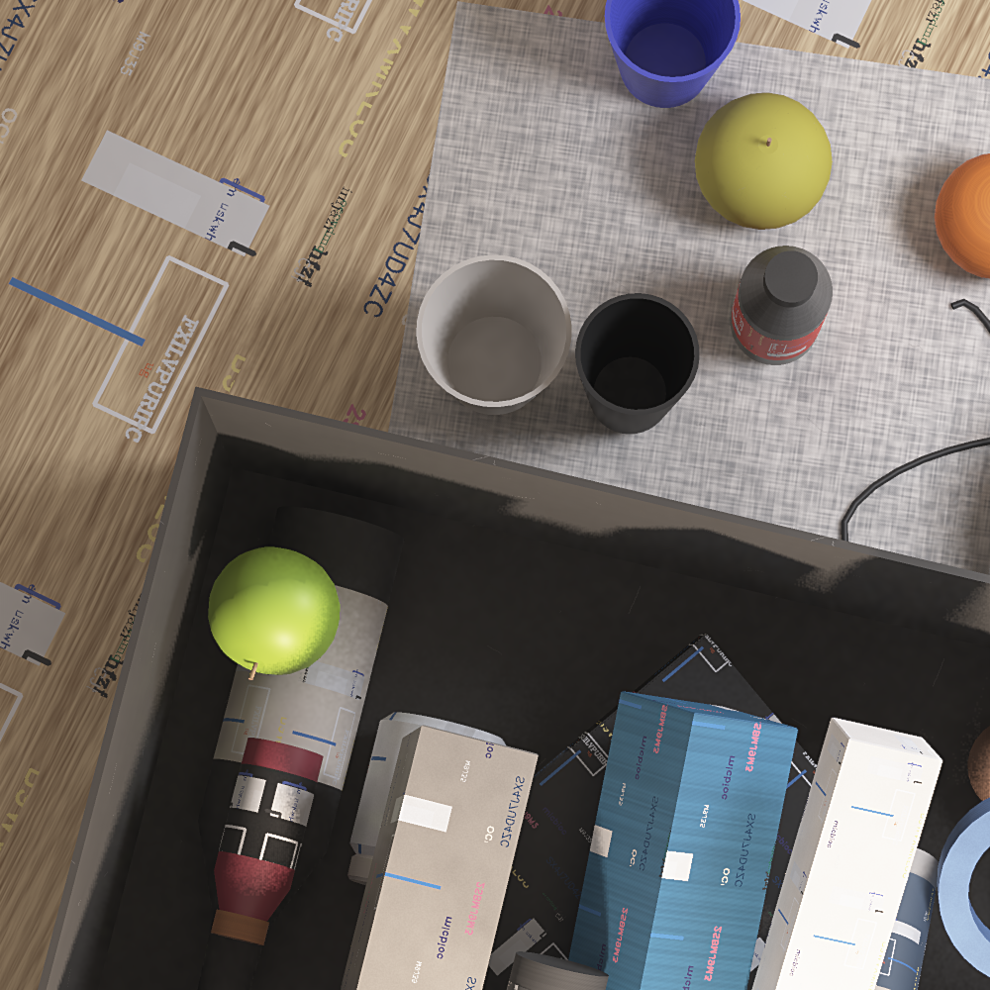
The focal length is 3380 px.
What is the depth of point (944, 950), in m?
1.962
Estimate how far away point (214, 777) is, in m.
1.923
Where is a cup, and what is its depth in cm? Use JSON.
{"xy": [670, 45], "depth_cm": 205.2}
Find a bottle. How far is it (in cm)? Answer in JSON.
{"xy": [262, 837], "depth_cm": 185.4}
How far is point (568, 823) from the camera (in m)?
1.875
